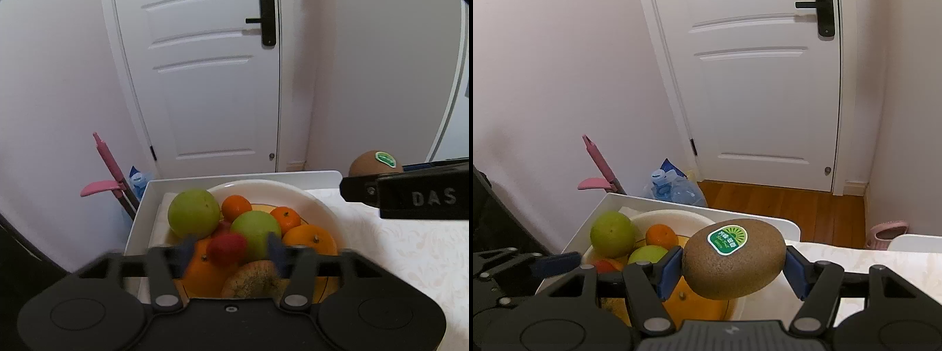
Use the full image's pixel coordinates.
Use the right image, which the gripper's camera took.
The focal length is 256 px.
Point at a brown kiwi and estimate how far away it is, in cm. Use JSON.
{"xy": [735, 258], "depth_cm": 11.6}
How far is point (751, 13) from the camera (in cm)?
81.5
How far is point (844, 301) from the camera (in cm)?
21.7
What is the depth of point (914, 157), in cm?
55.8
